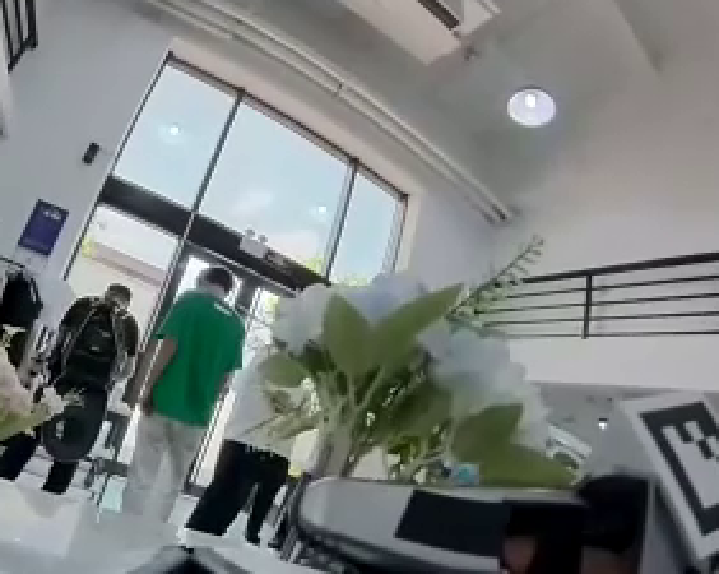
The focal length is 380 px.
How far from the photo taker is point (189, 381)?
1.65 metres

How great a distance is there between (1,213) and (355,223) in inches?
160.85

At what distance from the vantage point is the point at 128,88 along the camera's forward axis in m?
3.31

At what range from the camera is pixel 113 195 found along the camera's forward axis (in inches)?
127.73

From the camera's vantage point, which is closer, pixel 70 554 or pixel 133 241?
pixel 70 554

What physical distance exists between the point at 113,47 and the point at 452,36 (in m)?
3.58

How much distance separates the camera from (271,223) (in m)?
4.41

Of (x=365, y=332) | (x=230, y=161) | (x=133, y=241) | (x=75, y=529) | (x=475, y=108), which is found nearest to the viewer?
(x=365, y=332)

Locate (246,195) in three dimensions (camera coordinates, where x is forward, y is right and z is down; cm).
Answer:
(425.0, -120.4, -106.2)

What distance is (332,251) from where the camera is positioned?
490.4 centimetres

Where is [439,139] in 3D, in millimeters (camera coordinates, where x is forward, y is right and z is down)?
(5501, 1138, -1960)

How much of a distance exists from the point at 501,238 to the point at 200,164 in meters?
4.43

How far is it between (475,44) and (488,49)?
16.8cm

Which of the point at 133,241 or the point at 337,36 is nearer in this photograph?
the point at 133,241

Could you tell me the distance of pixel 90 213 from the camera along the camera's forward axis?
2.91m

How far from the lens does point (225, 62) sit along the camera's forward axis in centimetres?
409.5

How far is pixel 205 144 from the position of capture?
4008mm

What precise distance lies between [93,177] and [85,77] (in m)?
1.13

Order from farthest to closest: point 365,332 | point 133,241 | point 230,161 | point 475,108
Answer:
point 475,108 → point 230,161 → point 133,241 → point 365,332

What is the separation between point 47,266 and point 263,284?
90.05 inches

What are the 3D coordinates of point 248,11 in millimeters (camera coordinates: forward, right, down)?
(3854, -931, -3076)

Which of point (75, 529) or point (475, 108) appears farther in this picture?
point (475, 108)

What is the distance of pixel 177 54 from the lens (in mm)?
3946
